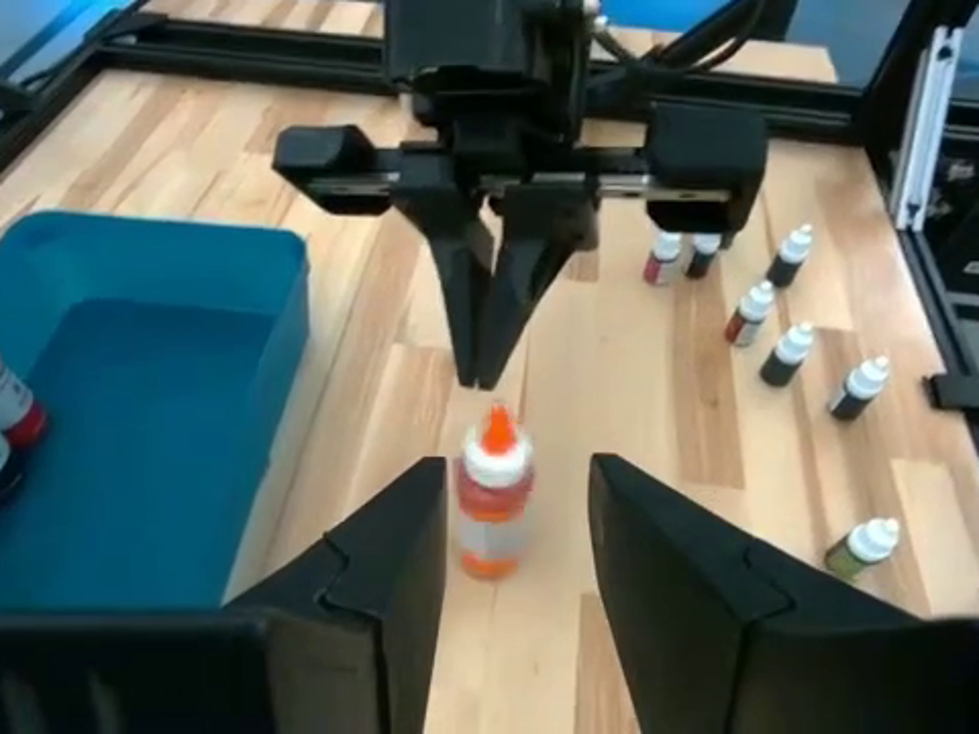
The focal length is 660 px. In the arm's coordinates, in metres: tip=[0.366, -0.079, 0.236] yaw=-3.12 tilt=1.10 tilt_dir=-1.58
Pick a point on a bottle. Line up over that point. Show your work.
Bottle: at (490, 496)
Spot straight below the gripper: below the image
Error right in the image: about 0.009 m
Error up in the image: about 0.090 m
Image right, in the arm's axes = (cos(yaw), sin(yaw)) = (cos(-3.12), sin(-3.12)) = (-1.000, -0.022)
Image up, in the arm's axes = (-sin(yaw), cos(yaw)) = (0.022, -1.000)
Move = error right * image right + error up * image up = 0.009 * (-1.000, -0.022) + 0.090 * (0.022, -1.000) = (-0.007, -0.090) m
New position = tip + move = (0.366, -0.079) + (-0.007, -0.090) = (0.359, -0.169) m
Length of the move = sqrt((-0.007)^2 + (-0.090)^2) = 0.090 m
Lined up to begin with (within 0.02 m)? 0.090 >= 0.02, so no
